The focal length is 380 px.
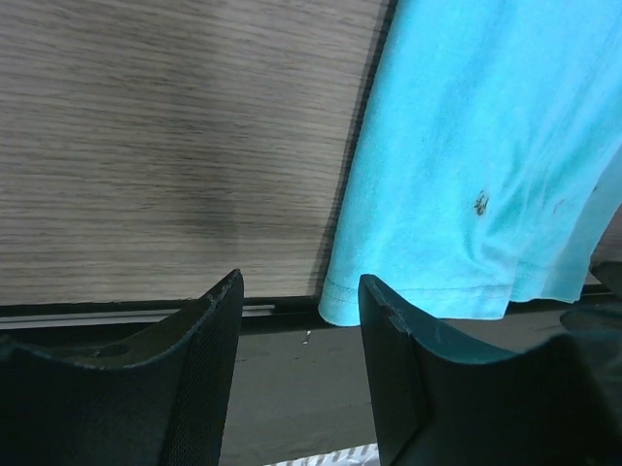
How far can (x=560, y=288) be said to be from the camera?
224 mm

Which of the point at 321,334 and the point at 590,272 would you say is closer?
the point at 321,334

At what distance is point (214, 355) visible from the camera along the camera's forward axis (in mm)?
100

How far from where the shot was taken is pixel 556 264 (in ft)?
0.71

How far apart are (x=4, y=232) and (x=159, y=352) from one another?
0.302ft

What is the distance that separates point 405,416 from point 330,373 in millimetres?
133

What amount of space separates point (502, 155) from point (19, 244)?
19.9cm

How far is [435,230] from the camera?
0.18 meters

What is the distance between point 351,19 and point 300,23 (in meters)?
0.02

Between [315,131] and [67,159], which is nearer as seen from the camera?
[67,159]

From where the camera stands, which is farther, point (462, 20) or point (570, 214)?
point (570, 214)

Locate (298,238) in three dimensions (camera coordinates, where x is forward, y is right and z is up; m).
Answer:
(0.164, -0.006, -0.001)

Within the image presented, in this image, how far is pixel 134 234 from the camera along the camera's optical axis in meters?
0.14

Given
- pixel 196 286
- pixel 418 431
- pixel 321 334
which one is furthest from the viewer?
pixel 321 334

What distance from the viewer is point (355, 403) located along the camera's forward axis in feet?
0.75

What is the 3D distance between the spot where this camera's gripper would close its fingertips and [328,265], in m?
0.03

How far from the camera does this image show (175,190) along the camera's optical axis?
13.7 centimetres

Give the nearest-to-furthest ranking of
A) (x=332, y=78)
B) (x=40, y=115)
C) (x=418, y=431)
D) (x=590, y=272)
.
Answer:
(x=418, y=431) < (x=40, y=115) < (x=332, y=78) < (x=590, y=272)

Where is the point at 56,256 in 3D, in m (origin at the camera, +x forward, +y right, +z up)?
(0.134, -0.090, -0.008)

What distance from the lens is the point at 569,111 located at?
178 mm

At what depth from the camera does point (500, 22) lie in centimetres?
14.7

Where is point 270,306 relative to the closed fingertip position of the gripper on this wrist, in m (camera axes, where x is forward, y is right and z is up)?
(0.029, -0.016, -0.015)

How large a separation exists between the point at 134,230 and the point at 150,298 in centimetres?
3.2

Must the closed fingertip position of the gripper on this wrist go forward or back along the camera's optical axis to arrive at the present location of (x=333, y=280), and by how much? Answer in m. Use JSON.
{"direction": "forward", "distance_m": 0.019}

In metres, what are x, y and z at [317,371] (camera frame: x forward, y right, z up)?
(0.205, 0.003, -0.073)

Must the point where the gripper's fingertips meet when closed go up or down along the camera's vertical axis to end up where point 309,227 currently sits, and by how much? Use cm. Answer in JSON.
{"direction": "up", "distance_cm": 2.1}

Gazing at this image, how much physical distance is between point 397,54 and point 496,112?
0.197 feet
